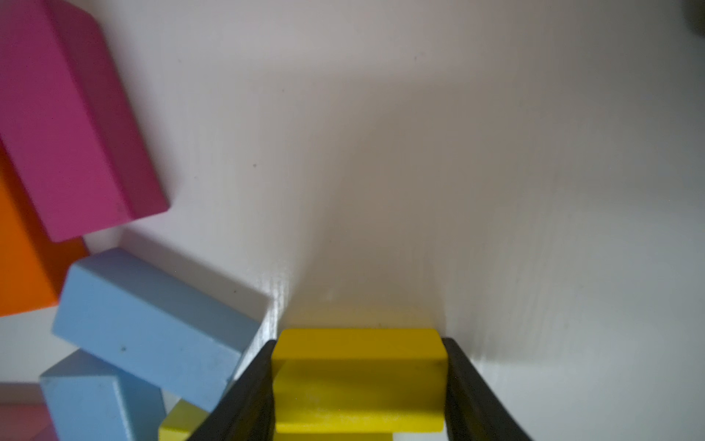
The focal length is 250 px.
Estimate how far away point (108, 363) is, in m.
0.092
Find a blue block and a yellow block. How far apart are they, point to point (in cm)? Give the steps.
Blue block: at (136, 317), depth ~ 8.4 cm
Yellow block: at (356, 380), depth ~ 8.2 cm
Gap across the image ~ 7.7 cm
Depth gap = 8.4 - 8.2 = 0.2 cm
Distance = sqrt(gap across the image**2 + depth gap**2) = sqrt(7.7**2 + 0.2**2) = 7.7 cm
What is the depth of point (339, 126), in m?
0.083
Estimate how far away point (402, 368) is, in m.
0.082
